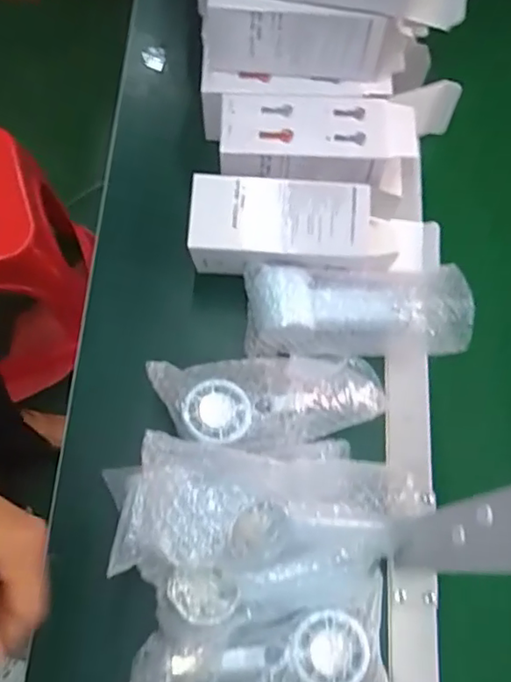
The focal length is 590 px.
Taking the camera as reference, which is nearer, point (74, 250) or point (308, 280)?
point (308, 280)

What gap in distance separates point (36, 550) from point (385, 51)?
0.534 metres

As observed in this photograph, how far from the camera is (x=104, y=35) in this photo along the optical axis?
5.429 ft

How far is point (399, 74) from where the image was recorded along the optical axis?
61.2 cm

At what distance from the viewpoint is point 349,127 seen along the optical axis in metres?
0.587

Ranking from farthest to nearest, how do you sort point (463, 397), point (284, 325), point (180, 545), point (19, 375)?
1. point (463, 397)
2. point (19, 375)
3. point (284, 325)
4. point (180, 545)

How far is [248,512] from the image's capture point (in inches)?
16.49

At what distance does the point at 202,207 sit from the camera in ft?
1.794

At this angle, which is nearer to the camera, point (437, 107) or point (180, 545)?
point (180, 545)

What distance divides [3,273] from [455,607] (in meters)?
0.843

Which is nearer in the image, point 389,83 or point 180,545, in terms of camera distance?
point 180,545

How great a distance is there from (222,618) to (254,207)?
1.143ft

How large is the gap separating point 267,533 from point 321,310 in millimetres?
201

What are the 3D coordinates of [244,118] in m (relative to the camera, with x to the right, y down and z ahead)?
(-0.010, -0.218, 0.594)

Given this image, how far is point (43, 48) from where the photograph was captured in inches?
68.30

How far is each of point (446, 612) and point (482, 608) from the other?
37mm

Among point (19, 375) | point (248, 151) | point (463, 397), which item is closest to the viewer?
point (248, 151)

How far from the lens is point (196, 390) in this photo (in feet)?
1.625

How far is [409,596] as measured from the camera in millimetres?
493

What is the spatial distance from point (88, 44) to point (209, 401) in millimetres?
1537

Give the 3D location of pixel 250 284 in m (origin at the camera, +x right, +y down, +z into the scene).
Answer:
(-0.005, -0.051, 0.547)

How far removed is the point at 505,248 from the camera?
1.254m

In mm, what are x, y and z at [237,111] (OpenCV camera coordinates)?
(-18, -225, 593)
